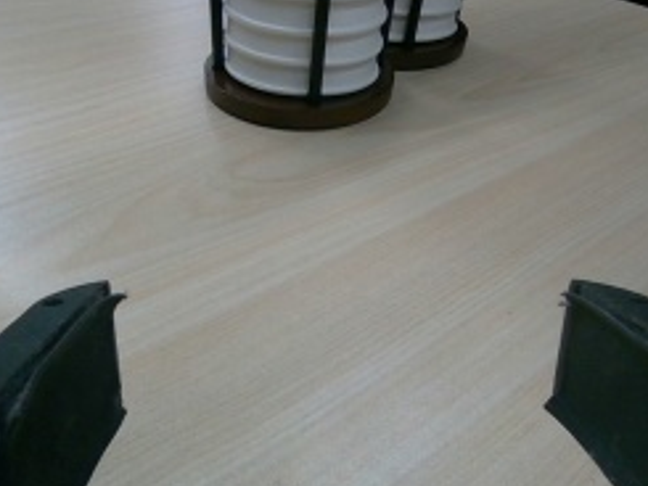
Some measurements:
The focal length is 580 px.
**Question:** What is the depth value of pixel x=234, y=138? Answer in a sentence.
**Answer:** The distance between the lens and pixel x=234, y=138 is 28.8 cm.

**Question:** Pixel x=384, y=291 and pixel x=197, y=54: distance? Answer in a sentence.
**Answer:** The actual distance between pixel x=384, y=291 and pixel x=197, y=54 is close to 23.1 cm.

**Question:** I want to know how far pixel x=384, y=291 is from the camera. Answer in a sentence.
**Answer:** The distance between the lens and pixel x=384, y=291 is 21.1 cm.

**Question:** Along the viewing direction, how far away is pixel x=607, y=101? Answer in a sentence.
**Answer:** The estimated depth of pixel x=607, y=101 from the camera is 34.9 cm.

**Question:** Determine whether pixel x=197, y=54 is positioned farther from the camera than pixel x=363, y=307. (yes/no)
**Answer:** Yes

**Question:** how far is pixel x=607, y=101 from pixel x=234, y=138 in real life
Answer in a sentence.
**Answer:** The direct distance between pixel x=234, y=138 and pixel x=607, y=101 works out to 22.2 cm.

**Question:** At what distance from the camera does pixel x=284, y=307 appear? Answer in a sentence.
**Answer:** The range from the camera to pixel x=284, y=307 is 20.1 cm.

